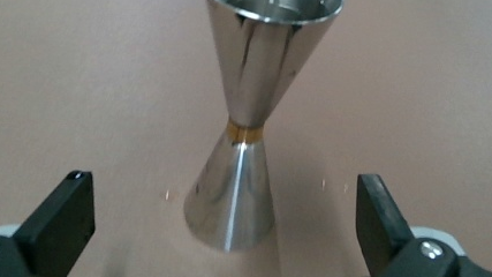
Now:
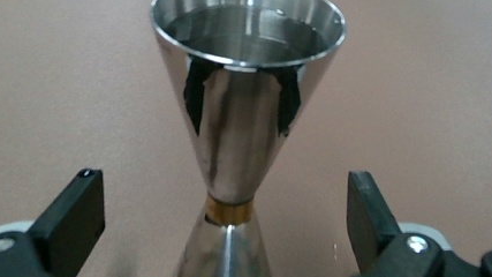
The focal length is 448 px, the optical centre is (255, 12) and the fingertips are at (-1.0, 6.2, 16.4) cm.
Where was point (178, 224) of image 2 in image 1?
[199, 149]
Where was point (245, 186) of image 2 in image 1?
[258, 114]
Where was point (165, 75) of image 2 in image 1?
[205, 27]
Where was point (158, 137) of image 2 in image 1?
[185, 83]
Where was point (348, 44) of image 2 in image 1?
[359, 24]
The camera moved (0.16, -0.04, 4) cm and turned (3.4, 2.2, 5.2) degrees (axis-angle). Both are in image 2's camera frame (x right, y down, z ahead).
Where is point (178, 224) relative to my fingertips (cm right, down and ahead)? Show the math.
In image 1: (199, 149)
Lens distortion: small
With the camera's turn undone = (199, 149) rotated by (-3.4, -2.2, -5.2) degrees = (194, 185)
Disparity in y = 185 - 224 = -39 px
Pixels from centre = 185 - 12 = 173 px
Depth = (focal length * move down - pixels from centre * move ahead) / disparity = (448 * (-0.04) - 173 * 4) / (-39) = (-17.92 - 692) / (-39) = -709.92 / (-39) = 18.2 cm
Right of the camera = (x - centre x) * depth / focal length = (178 - 255) * 18.2 / 448 = -3.1 cm
Down from the camera = (y - centre y) * depth / focal length = (224 - 12) * 18.2 / 448 = 8.6 cm
From the fingertips = (right, down, depth) - fingertips = (-3.1, 8.6, 18.2) - (-1.0, 6.2, 16.4) = (-2.1, 2.4, 1.8) cm
Between the fingers? no
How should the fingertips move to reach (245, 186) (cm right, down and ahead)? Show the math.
In image 1: (258, 114)
Lens distortion: small
With the camera's turn undone = (258, 114) rotated by (-3.4, -2.2, -5.2) degrees = (251, 142)
Disparity in y = 142 - 186 = -44 px
Pixels from centre = 142 - 12 = 130 px
Depth = (focal length * move down - pixels from centre * move ahead) / disparity = (448 * (-0.04) - 130 * 4) / (-44) = (-17.92 - 520) / (-44) = -537.92 / (-44) = 12.2 cm
Right of the camera = (x - centre x) * depth / focal length = (245 - 255) * 12.2 / 448 = -0.3 cm
Down from the camera = (y - centre y) * depth / focal length = (186 - 12) * 12.2 / 448 = 4.7 cm
From the fingertips = (right, down, depth) - fingertips = (-0.3, 4.7, 12.2) - (-1.0, 6.2, 16.4) = (0.7, -1.5, -4.2) cm
Between the fingers? no
